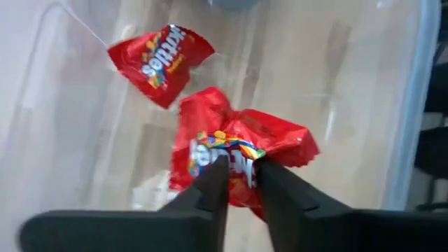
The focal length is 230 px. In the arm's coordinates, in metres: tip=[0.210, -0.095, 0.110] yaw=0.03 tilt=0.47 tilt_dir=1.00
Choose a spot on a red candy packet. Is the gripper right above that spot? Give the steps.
Red candy packet: at (241, 143)
Going straight down, the gripper lands at: (246, 167)
Offset right in the picture ≈ -0.007 m
Offset up in the picture ≈ 0.012 m
Picture right, in the arm's axes = (cos(yaw), sin(yaw)) = (cos(0.03), sin(0.03)) = (1.000, 0.030)
Picture up, in the arm's axes = (-sin(yaw), cos(yaw)) = (-0.030, 1.000)
Move = offset right × picture right + offset up × picture up = -0.007 × (1.000, 0.030) + 0.012 × (-0.030, 1.000) = (-0.007, 0.012) m
Goal = tip + move = (0.210, -0.095) + (-0.007, 0.012) = (0.203, -0.083) m
Length of the move = √((-0.007)² + 0.012²) = 0.014 m
Lined up (within 0.02 m)? 0.014 < 0.02, so yes
